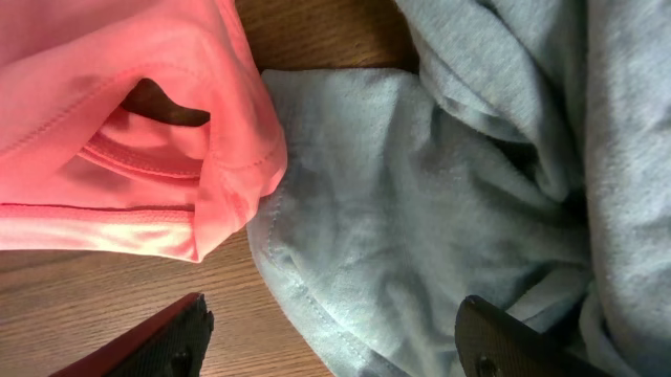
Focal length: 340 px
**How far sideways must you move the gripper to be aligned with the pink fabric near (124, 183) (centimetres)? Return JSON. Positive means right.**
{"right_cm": -8.1}

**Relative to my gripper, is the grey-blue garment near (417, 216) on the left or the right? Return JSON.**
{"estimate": "right"}

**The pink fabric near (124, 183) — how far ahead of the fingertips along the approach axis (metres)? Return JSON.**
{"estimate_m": 0.047}

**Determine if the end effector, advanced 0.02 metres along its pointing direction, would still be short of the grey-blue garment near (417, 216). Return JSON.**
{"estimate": true}

